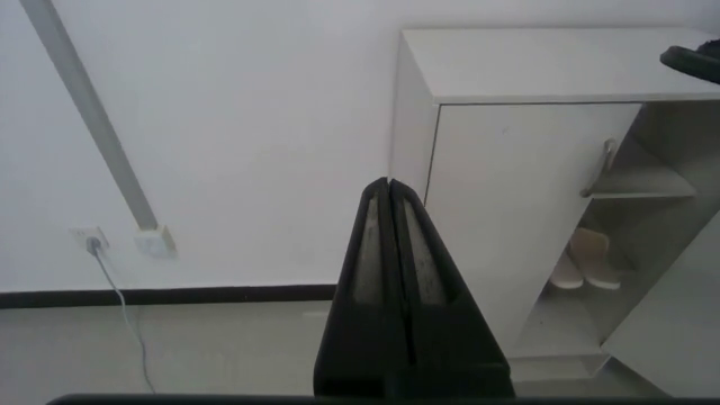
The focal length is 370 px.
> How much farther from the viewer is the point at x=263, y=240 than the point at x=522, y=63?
41.7 cm.
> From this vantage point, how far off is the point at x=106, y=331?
96.8 cm.
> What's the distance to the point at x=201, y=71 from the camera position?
62.9 cm.
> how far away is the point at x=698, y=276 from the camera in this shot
60.9 cm.
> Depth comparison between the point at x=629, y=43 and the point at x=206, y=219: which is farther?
The point at x=206, y=219.
